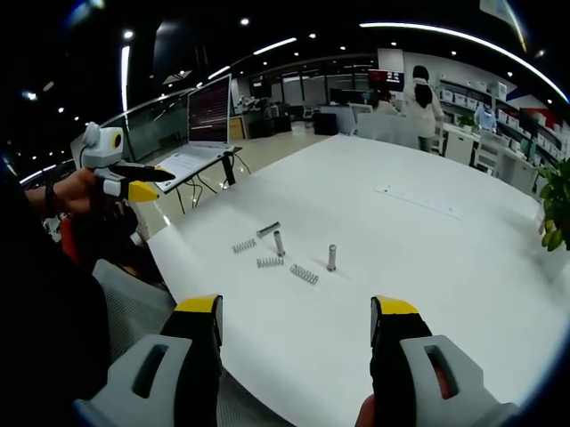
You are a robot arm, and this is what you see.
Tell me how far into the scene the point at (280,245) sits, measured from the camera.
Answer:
About 354 mm from the camera.
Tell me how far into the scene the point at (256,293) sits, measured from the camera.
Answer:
About 305 mm from the camera.
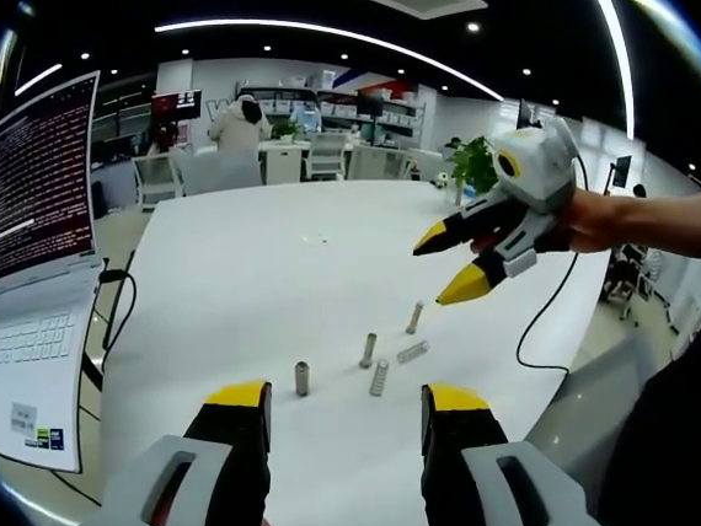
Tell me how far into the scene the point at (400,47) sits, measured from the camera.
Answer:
About 3349 mm from the camera.
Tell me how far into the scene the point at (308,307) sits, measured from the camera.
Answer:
About 426 mm from the camera.
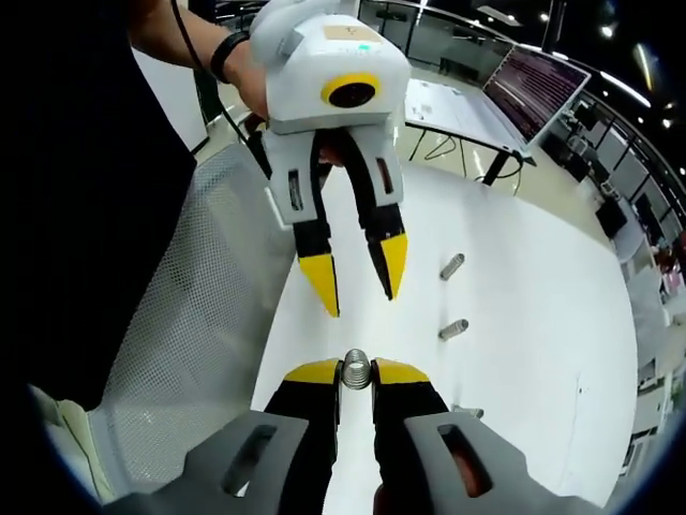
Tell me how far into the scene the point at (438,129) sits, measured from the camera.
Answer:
About 327 mm from the camera.
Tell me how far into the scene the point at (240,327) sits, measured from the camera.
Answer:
About 247 mm from the camera.
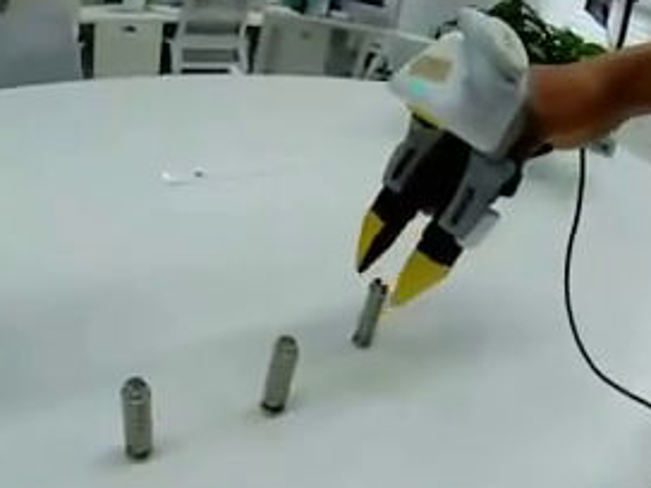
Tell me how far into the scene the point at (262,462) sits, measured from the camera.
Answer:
About 277 mm from the camera.
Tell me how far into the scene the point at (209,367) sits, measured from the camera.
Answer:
About 338 mm from the camera.
